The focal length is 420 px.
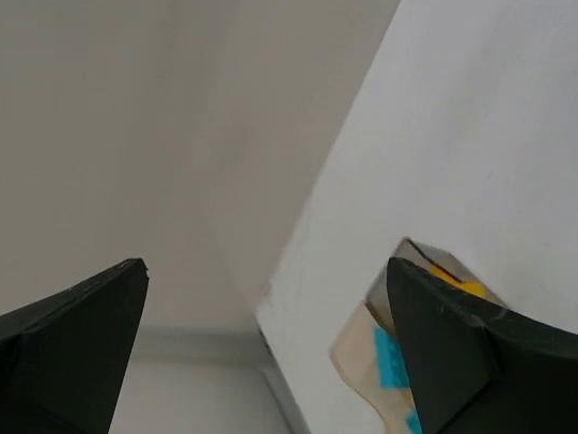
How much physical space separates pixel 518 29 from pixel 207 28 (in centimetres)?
33.6

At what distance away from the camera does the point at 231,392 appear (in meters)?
0.714

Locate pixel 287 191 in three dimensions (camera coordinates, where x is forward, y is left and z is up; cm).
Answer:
(65.4, 0.2, 3.9)

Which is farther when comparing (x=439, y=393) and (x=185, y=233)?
(x=185, y=233)

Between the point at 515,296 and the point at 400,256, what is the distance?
103mm

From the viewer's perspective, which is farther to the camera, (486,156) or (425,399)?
(486,156)

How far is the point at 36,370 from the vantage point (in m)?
0.082

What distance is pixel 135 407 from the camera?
594 millimetres

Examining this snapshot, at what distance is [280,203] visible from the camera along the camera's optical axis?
0.660 m

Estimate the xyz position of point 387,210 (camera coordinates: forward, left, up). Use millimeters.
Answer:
(519, -121, 8)

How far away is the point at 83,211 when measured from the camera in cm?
54.4

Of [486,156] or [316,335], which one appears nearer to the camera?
[486,156]

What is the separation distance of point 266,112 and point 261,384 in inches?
19.42

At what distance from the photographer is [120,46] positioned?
1.545 feet

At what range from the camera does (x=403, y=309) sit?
5.03 inches

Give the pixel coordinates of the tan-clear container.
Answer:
[356,353]

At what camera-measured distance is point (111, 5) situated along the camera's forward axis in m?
0.449

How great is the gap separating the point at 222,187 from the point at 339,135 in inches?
7.62
